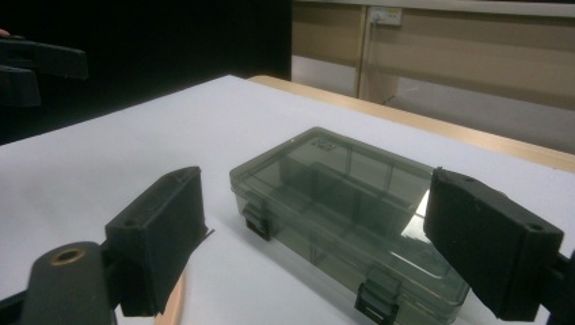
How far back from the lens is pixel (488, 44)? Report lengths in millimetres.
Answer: approx. 1283 millimetres
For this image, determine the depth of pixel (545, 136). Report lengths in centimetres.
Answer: approx. 160.7 centimetres
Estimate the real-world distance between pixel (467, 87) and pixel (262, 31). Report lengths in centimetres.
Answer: approx. 102.2 centimetres
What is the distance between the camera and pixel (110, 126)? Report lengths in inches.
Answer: approx. 18.0 inches
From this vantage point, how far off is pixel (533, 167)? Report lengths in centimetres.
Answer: approx. 34.7 centimetres
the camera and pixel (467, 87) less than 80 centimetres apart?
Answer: no
